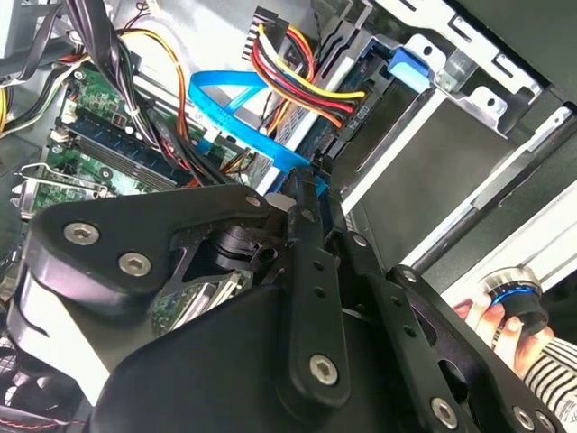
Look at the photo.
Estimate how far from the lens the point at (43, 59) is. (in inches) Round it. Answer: 9 inches
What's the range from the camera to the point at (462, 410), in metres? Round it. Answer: 0.07 metres
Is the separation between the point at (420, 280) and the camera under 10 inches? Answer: Yes
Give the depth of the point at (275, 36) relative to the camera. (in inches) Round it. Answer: 6 inches
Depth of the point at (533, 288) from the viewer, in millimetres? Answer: 389 millimetres
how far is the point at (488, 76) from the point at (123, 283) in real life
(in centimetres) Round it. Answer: 15 centimetres
